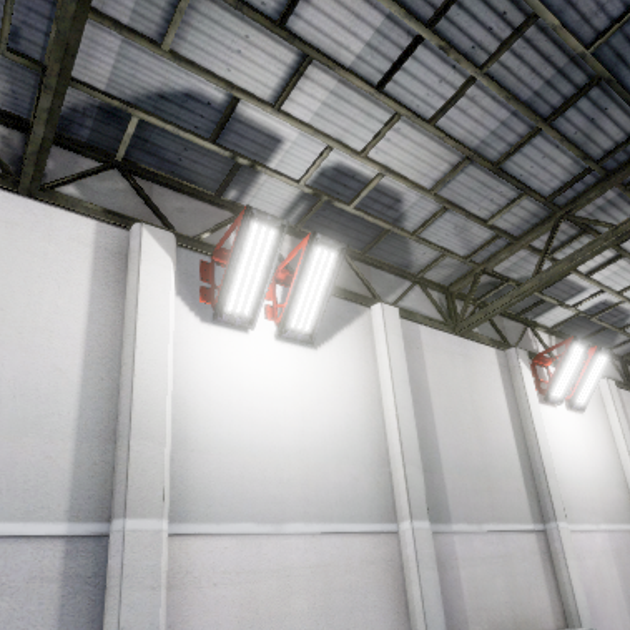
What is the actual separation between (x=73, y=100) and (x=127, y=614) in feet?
20.0

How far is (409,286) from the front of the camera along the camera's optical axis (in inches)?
419

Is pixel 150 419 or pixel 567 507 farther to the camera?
pixel 567 507

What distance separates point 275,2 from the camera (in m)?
6.51

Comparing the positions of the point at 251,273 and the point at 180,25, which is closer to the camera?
the point at 180,25

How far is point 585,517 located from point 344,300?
7.14 meters

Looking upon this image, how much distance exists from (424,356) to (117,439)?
5.78 meters

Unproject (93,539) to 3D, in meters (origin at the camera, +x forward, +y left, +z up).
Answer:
(5.56, 2.29, -2.37)

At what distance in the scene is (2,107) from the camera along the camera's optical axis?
24.7ft

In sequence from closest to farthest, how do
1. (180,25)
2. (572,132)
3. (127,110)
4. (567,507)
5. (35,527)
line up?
(35,527), (180,25), (127,110), (572,132), (567,507)

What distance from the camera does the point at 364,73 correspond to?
7.23m

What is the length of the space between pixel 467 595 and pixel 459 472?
2.09 meters

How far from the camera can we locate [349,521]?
729 cm

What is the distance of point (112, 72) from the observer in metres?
7.17

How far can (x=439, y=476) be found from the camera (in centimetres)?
868

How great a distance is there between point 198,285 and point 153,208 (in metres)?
1.26

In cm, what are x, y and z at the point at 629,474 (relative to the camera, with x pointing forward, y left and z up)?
(1212, -791, -399)

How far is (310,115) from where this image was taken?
773 centimetres

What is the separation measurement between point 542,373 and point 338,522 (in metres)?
7.30

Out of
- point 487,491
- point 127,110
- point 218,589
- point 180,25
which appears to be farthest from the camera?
point 487,491

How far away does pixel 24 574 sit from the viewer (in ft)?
16.8

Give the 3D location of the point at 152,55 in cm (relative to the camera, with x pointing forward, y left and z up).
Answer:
(700, 182, 292)

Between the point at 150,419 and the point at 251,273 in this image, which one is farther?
the point at 251,273
